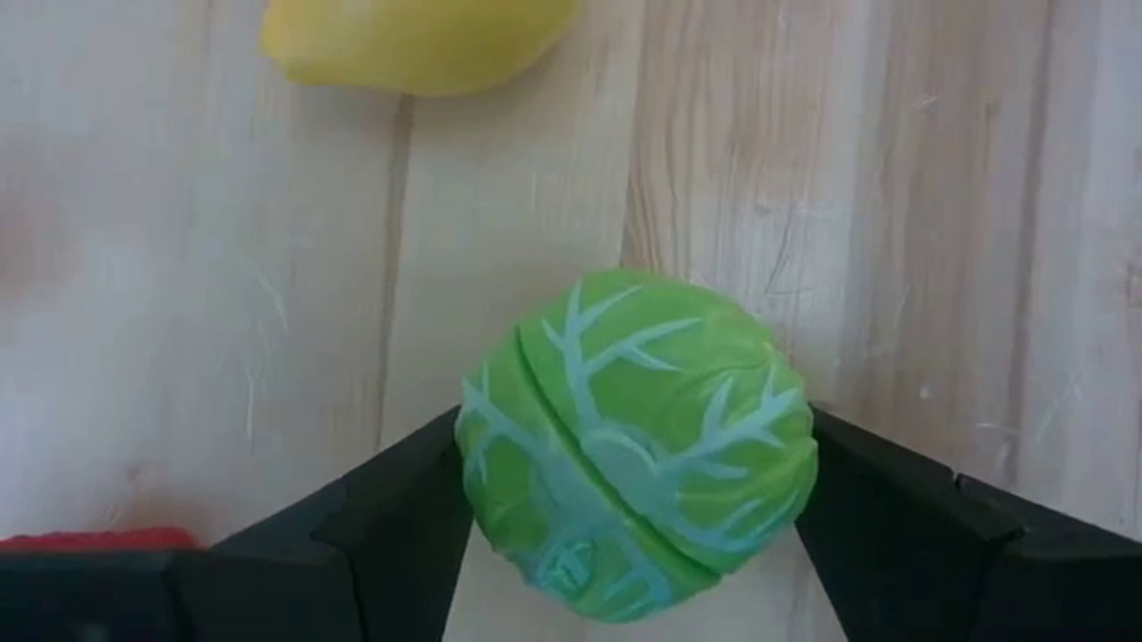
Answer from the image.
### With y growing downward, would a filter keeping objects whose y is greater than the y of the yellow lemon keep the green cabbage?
yes

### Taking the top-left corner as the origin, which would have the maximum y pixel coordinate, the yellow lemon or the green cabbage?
the green cabbage

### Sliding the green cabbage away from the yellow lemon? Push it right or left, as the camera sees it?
right

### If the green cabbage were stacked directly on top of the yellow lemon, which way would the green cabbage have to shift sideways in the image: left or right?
left

